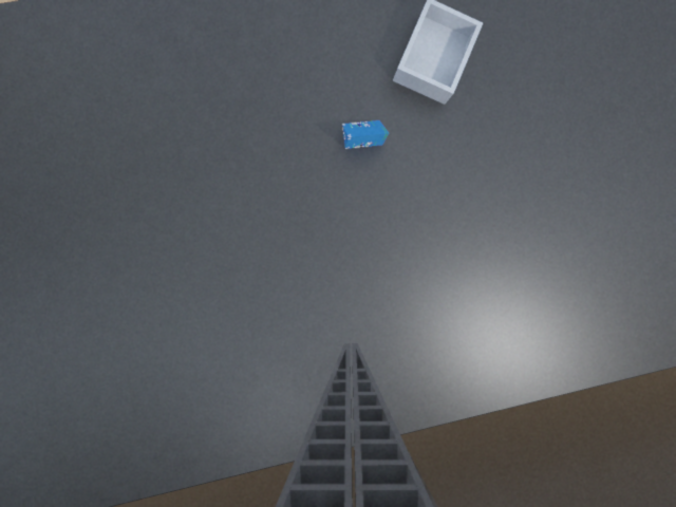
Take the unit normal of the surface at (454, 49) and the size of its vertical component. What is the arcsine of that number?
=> 90°.
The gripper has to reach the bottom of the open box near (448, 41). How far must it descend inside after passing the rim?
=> 25 mm.
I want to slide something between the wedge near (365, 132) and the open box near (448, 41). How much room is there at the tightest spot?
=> 55 mm.
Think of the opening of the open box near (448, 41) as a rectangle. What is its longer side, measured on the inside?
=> 86 mm.
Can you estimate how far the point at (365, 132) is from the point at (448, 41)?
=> 174 mm.
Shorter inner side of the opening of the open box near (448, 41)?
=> 63 mm.
